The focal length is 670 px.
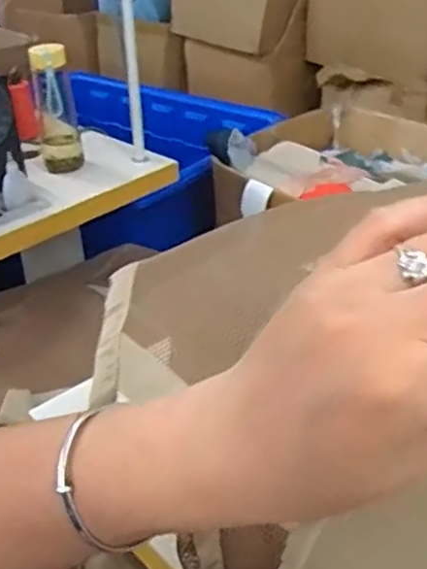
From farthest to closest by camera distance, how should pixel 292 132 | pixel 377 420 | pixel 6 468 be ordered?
pixel 292 132
pixel 6 468
pixel 377 420

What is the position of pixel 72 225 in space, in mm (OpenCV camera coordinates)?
(-230, -96, 1075)

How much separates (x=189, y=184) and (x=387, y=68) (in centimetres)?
139.7

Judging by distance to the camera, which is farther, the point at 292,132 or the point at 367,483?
the point at 292,132

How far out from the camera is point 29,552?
1.021 ft

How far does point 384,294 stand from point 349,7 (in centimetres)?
261.3

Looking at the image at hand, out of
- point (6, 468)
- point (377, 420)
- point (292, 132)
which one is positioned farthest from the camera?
point (292, 132)

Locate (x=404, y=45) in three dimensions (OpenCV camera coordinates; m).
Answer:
(0.697, -0.883, 2.501)

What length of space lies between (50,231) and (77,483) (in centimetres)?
83.6

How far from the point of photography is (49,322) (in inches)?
41.39

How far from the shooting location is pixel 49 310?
3.508 ft

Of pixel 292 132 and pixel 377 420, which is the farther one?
pixel 292 132

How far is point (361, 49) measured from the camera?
2.597 m

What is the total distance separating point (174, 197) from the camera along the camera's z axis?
1529mm

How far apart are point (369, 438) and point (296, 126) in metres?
1.525

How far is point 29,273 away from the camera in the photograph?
130.3 cm

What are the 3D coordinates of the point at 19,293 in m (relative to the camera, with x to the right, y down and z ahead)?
(-0.337, 0.015, 1.151)

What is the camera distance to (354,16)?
254.6 centimetres

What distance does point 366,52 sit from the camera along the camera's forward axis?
2.598m

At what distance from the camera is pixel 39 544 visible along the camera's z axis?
0.312m

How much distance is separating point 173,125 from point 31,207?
101.9 cm

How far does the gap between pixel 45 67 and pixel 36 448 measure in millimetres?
883
